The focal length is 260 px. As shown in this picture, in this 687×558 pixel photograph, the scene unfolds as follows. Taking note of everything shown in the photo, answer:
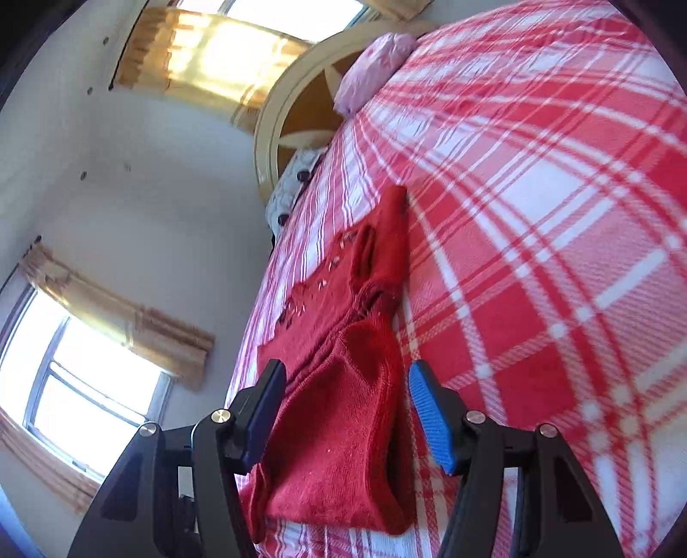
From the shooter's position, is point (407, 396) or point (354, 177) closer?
point (407, 396)

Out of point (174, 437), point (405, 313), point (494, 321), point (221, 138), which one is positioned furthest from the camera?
point (221, 138)

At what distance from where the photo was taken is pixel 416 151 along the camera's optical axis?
314 mm

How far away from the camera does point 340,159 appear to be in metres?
0.84

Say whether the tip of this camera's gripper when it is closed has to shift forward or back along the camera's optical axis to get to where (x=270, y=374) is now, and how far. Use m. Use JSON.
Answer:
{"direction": "back", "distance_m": 0.029}

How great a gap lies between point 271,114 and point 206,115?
1.866ft

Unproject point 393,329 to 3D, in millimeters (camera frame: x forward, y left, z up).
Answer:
(191, -35, -25)

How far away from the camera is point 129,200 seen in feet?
5.88

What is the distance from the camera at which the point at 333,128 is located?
59.04 inches

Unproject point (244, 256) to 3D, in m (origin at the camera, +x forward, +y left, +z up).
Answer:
(2.251, 0.924, 0.350)

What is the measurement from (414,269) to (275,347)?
1.065ft

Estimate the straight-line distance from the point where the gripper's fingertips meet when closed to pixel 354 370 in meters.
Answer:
0.05

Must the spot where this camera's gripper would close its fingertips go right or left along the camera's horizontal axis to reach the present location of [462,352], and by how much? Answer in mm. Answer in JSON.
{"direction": "right", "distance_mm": 60}

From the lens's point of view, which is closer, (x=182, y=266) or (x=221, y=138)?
(x=221, y=138)

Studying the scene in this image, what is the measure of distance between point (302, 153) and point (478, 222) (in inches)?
57.60

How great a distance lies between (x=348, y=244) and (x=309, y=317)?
0.12 metres

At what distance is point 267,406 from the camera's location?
86 mm

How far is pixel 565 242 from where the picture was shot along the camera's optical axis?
9.1 centimetres

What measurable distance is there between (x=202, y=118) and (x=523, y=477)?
2281mm

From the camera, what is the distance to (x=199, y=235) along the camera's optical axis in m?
2.10

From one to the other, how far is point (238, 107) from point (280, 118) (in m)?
0.33

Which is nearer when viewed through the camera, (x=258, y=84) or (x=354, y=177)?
(x=354, y=177)

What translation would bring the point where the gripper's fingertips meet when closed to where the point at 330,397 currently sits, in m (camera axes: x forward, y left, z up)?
(0.067, 0.013, -0.044)

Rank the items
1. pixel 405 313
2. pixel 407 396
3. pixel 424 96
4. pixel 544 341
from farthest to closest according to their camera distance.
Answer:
pixel 424 96 → pixel 405 313 → pixel 407 396 → pixel 544 341

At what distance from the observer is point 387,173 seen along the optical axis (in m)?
0.38

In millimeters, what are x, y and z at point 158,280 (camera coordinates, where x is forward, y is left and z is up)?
(1655, 1441, 112)

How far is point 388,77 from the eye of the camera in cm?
87.8
